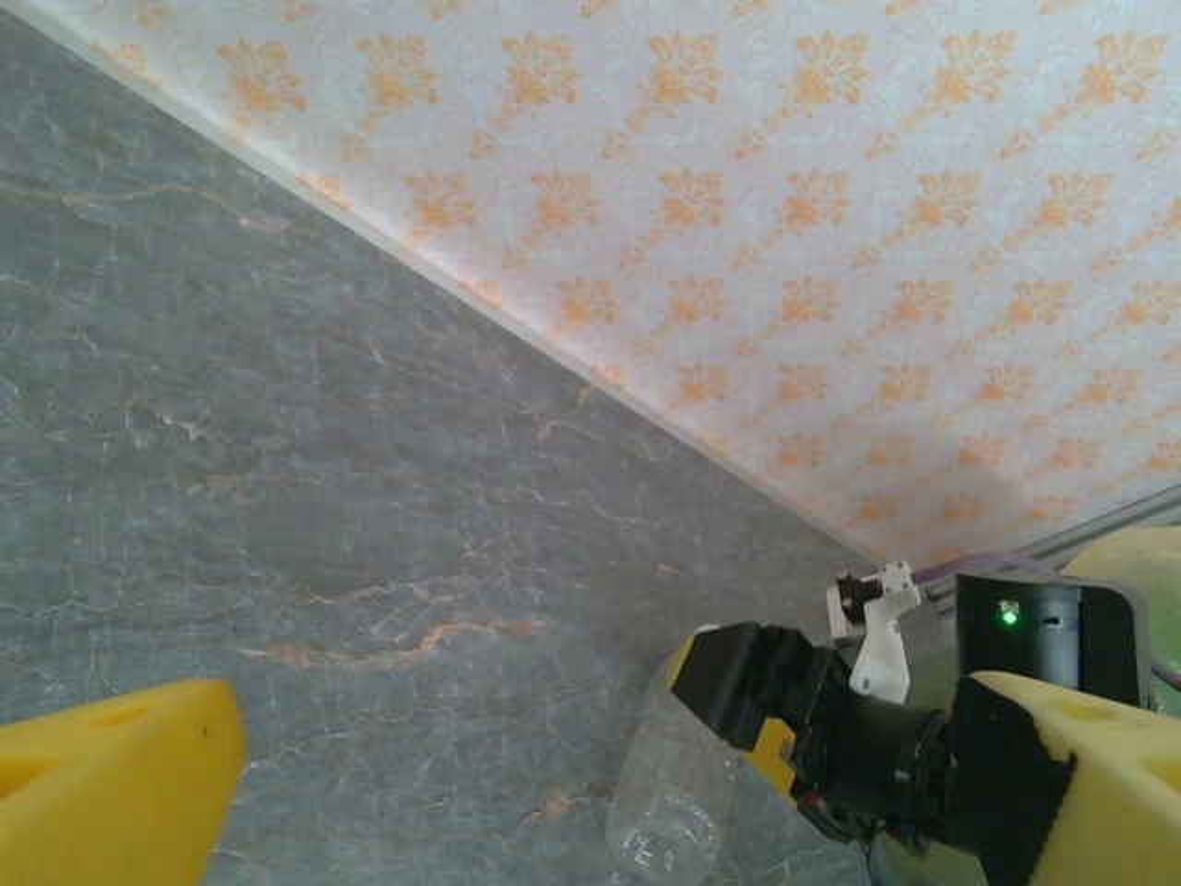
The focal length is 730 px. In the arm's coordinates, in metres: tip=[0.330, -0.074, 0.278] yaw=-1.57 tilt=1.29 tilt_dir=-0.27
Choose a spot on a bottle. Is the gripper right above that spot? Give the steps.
Bottle: at (670, 803)
Where the gripper would land: below the picture
Error right in the picture ≈ 0.272 m
Error up in the picture ≈ 0.088 m
Picture right, in the arm's axes = (cos(yaw), sin(yaw)) = (cos(-1.57), sin(-1.57)) = (0.001, -1.000)
Picture up, in the arm's axes = (-sin(yaw), cos(yaw)) = (1.000, 0.001)
Move = error right * picture right + error up * picture up = 0.272 * (0.001, -1.000) + 0.088 * (1.000, 0.001) = (0.088, -0.272) m
New position = tip + move = (0.330, -0.074) + (0.088, -0.272) = (0.418, -0.346) m
Distance to move = sqrt(0.088^2 + (-0.272)^2) = 0.286 m
Lined up (within 0.02 m)? 0.286 >= 0.02, so no
